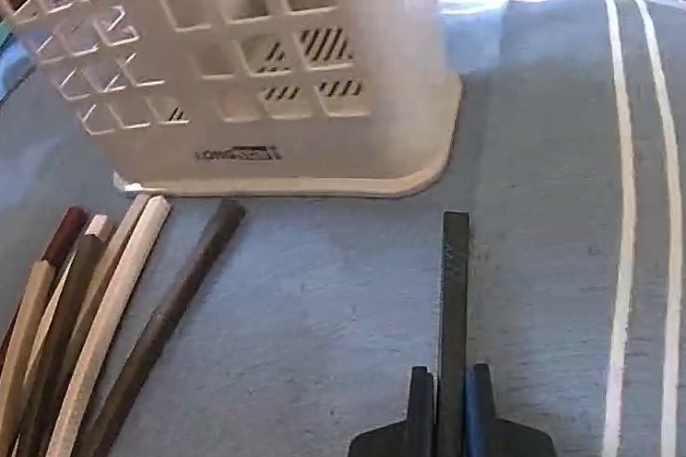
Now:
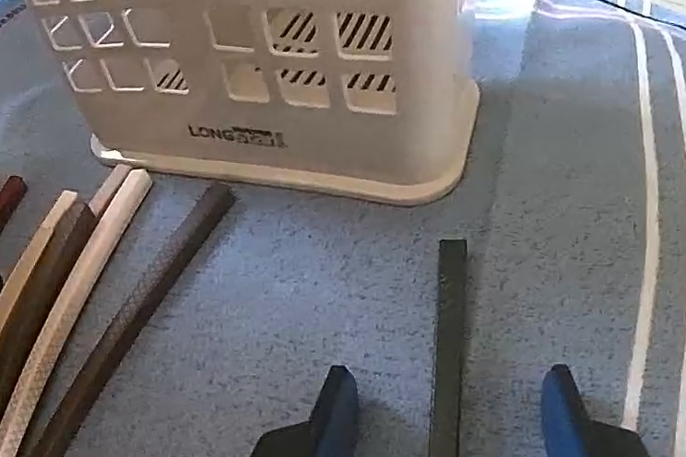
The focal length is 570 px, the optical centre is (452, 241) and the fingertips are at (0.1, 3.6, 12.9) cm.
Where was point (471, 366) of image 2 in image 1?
[468, 335]
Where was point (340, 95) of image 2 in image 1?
[318, 104]
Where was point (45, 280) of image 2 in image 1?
[84, 304]
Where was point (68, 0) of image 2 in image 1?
[70, 55]
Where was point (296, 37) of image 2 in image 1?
[271, 58]
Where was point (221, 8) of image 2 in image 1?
[200, 43]
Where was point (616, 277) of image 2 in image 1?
[599, 239]
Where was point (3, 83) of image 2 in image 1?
[26, 136]
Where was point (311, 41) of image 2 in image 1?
[282, 60]
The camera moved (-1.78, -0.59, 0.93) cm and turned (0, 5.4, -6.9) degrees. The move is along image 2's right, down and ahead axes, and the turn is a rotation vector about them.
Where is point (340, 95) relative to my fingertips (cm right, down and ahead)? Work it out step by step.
Same point in image 1: (318, 104)
Lens distortion: small
With the camera's turn undone = (318, 104) rotated by (0, -5.4, 6.9) degrees = (278, 82)
Disparity in x = 278 - 340 = -62 px
Pixels from centre = 278 - 452 = -174 px
Depth = (focal length * move right - pixels from centre * move ahead) / disparity = (570 * (-1.78) - (-174) * 0.93) / (-62) = (-1014.6 - (-161.82)) / (-62) = -852.78 / (-62) = 13.8 cm
Right of the camera = (x - centre x) * depth / focal length = (340 - 452) * 13.8 / 570 = -2.7 cm
Down from the camera = (y - centre y) * depth / focal length = (95 - 241) * 13.8 / 570 = -3.5 cm
From the fingertips = (right, down, depth) - fingertips = (-2.7, -3.5, 13.8) - (0.1, 3.6, 12.9) = (-2.8, -7.1, 0.9) cm
Would closing now pinch that exact spot? no
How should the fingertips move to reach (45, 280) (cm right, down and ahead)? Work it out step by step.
Same point in image 1: (84, 304)
Lens distortion: too large to triangulate
Estimated depth ≈ 13.1 cm
Right of the camera ≈ -11.5 cm
Down from the camera ≈ 1.1 cm
From the fingertips = (right, down, depth) - fingertips = (-11.5, 1.1, 13.1) - (0.1, 3.6, 12.9) = (-11.6, -2.5, 0.2) cm
Would closing now pinch that exact spot? no
